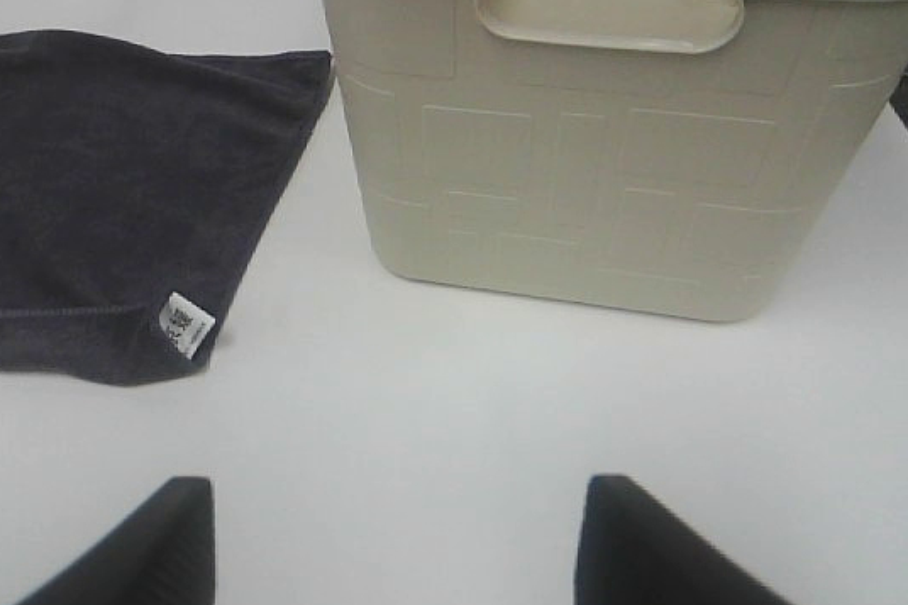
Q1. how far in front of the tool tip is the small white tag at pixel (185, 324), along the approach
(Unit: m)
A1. 0.302 m

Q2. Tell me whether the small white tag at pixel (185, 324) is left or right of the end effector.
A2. Left

